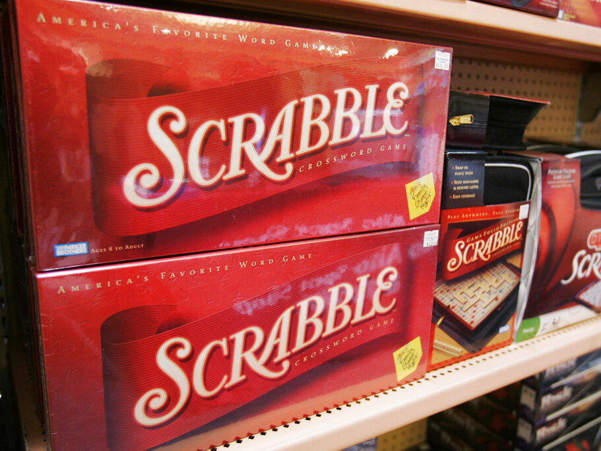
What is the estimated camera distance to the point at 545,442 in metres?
1.03

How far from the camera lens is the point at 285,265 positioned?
1.95 feet

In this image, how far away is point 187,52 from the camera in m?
0.49

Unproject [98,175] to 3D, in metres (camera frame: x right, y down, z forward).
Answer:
(-0.23, -0.06, 0.47)

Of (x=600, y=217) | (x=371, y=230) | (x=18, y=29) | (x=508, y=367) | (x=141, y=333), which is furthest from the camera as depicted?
(x=600, y=217)

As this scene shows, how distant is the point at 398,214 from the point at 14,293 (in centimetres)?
77

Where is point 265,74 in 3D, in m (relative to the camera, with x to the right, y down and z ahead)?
(-0.05, -0.20, 0.54)

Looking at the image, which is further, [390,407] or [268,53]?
[390,407]

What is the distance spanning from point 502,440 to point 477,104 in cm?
87

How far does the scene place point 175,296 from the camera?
0.53 meters

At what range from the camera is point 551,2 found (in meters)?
0.78

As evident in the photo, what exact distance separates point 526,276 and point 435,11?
57 centimetres

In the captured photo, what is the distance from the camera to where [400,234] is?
688mm

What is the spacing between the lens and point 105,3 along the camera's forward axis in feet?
1.46

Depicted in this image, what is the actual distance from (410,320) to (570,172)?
52cm

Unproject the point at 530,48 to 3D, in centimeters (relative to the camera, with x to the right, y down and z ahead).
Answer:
(55, -42, 98)

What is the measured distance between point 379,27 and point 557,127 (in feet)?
3.27

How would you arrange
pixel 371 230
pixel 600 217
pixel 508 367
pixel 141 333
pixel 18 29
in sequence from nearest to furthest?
pixel 18 29 < pixel 141 333 < pixel 371 230 < pixel 508 367 < pixel 600 217

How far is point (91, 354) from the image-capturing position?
491 mm

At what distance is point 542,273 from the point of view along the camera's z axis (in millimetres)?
925

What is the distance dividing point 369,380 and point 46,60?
65 cm

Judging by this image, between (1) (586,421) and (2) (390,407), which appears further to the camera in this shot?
(1) (586,421)

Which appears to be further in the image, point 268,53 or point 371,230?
point 371,230
